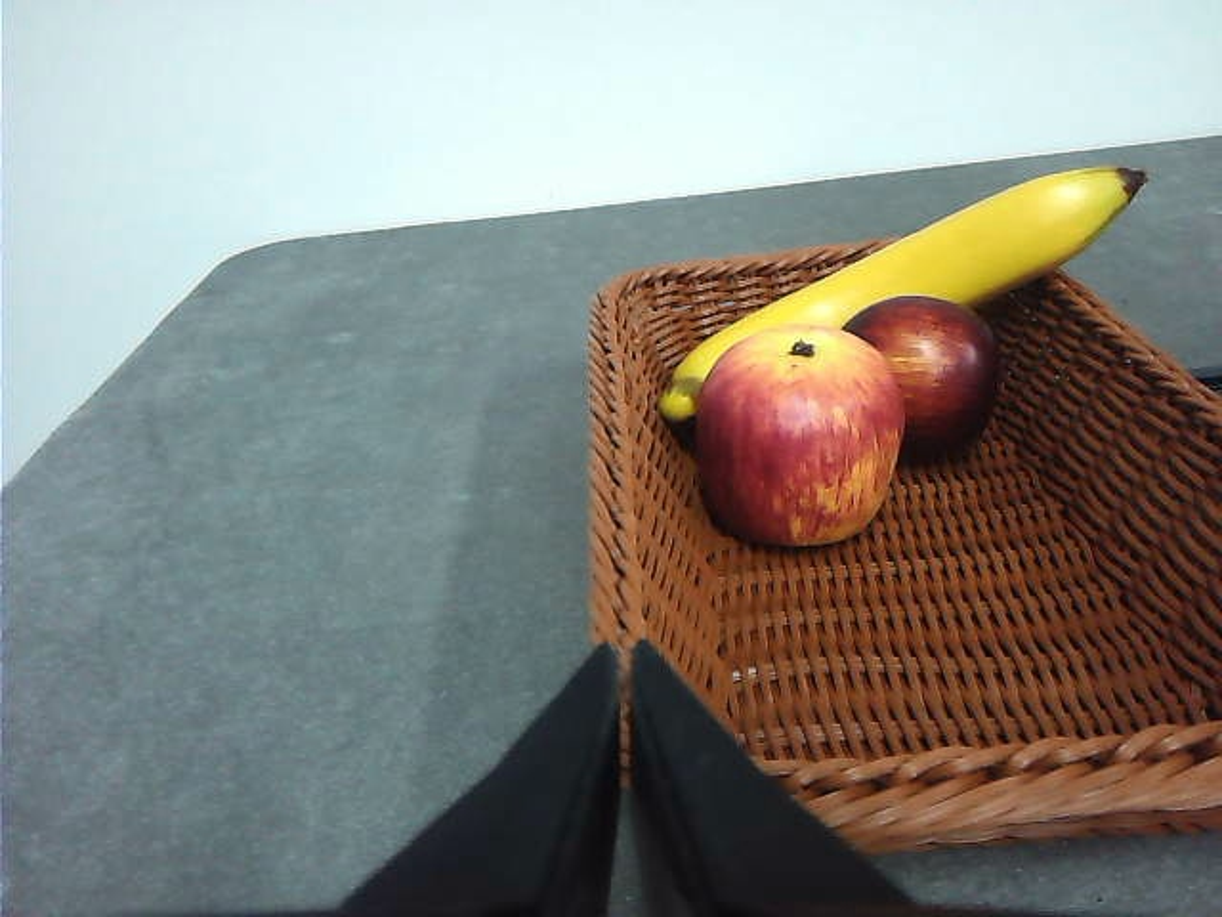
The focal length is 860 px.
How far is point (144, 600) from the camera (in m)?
0.331
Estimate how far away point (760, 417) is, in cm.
27.3
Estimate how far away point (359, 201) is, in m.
0.680
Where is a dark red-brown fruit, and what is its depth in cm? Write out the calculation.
Pixel: (927, 369)
Edges: (903, 298), (971, 426)
Span in the image = √((971 - 903)² + (426 - 298)²) = 145 px
True span ≈ 5.4 cm
Distance = focal length · true span / span in the image = 860 · 5.4 / 145 = 32.0 cm
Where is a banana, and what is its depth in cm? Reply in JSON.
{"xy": [917, 268], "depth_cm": 35.4}
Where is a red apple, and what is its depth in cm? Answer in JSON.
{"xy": [797, 432], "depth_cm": 26.9}
